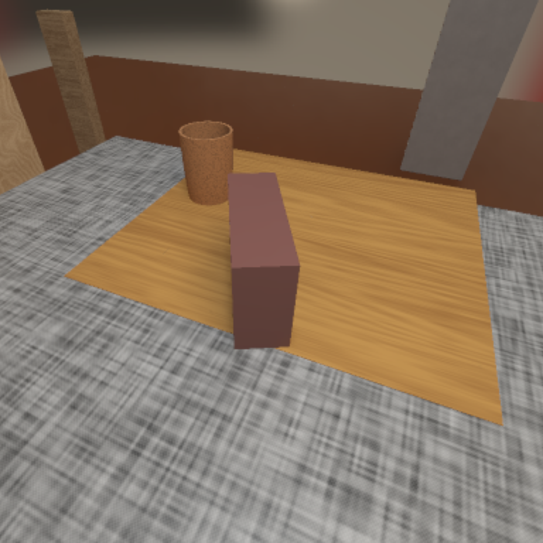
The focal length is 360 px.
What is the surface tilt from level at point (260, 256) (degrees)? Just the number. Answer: 0
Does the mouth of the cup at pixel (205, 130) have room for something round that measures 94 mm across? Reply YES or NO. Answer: NO
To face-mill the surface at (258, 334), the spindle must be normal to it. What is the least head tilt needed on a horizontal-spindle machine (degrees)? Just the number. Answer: 0
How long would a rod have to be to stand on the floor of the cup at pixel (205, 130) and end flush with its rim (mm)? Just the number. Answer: 60
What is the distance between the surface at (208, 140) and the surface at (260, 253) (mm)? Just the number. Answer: 172
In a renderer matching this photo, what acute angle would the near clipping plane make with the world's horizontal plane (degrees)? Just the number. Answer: 49
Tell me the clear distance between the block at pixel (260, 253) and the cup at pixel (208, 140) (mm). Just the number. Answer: 72
